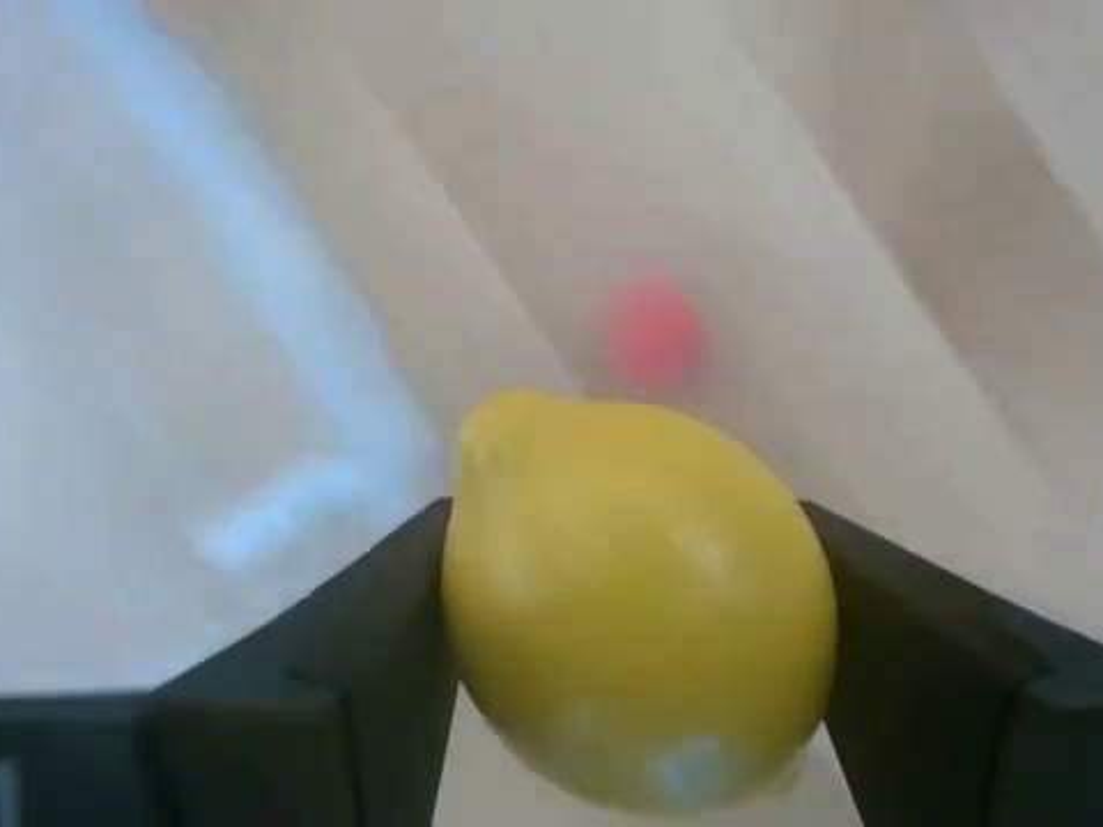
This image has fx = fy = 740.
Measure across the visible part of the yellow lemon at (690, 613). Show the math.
Real size: about 4.4 cm
Opposite edges: (443, 584), (834, 630)
Size in pixels = sqrt((834 - 443)^2 + (630 - 584)^2) = 394 px
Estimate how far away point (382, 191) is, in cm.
22.9
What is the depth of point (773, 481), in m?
0.090
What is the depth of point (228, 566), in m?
0.242
